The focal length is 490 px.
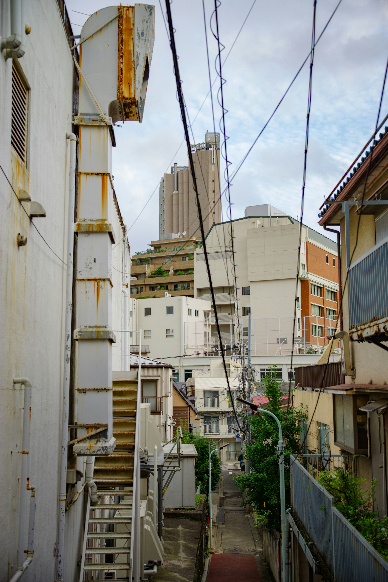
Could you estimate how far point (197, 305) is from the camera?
66000mm

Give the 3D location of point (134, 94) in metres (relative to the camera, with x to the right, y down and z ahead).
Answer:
(-0.99, -3.23, 8.12)

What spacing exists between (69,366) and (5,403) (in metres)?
2.88

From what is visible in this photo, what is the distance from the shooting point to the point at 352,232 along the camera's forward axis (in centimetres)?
1291

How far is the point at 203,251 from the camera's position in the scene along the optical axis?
6.82 m

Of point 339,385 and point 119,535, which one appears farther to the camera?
point 339,385

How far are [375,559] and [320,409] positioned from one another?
12503 mm

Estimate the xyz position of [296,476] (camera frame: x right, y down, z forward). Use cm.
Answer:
(282, 508, 1352)

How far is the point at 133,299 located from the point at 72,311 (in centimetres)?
4977

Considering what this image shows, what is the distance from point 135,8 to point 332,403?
12263mm

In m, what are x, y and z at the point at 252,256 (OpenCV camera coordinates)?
(7.27, -4.33, 61.44)

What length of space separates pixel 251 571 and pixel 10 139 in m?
21.5

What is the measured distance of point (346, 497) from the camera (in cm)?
907

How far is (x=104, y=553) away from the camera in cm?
798

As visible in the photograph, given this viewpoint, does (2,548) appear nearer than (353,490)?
Yes

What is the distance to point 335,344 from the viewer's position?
21750 mm

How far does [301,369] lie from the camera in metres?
21.2

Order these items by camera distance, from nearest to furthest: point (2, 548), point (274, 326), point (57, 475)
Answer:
point (2, 548) < point (57, 475) < point (274, 326)

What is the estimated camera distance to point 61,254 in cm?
735

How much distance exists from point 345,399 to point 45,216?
1017 cm

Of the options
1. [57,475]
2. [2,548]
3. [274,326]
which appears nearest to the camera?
[2,548]

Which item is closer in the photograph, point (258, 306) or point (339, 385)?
point (339, 385)

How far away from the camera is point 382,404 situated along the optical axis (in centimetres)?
1024
